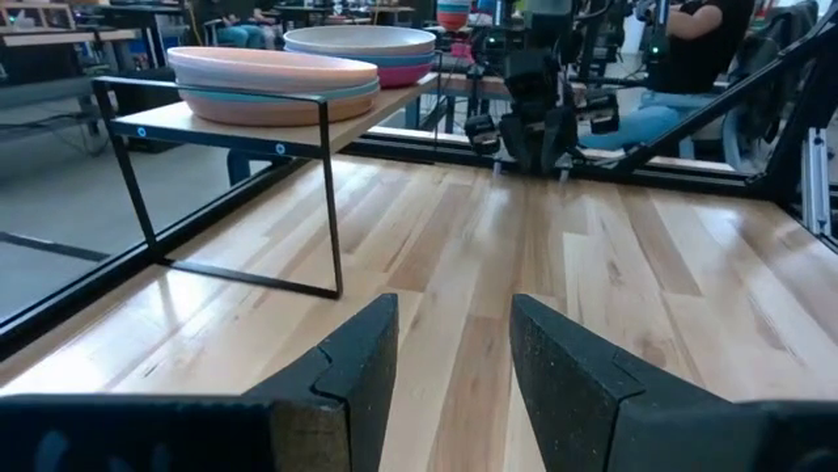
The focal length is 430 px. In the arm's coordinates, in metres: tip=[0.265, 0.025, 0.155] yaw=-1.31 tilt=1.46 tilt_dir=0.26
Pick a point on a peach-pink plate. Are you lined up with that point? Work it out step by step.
Peach-pink plate: pixel (271, 71)
Spot straight below the gripper: below the image
Offset right in the image ≈ -0.126 m
Offset up in the image ≈ 0.251 m
Image right, in the arm's axes = (cos(yaw), sin(yaw)) = (cos(-1.31), sin(-1.31)) = (0.258, -0.966)
Image up, in the arm's axes = (-sin(yaw), cos(yaw)) = (0.966, 0.258)
Move = offset right × image right + offset up × image up = -0.126 × (0.258, -0.966) + 0.251 × (0.966, 0.258) = (0.210, 0.186) m
Goal = tip + move = (0.265, 0.025) + (0.210, 0.186) = (0.475, 0.211) m
Distance to move = √(0.210² + 0.186²) = 0.281 m
Lined up (within 0.02 m)? 0.281 ≥ 0.02, so no
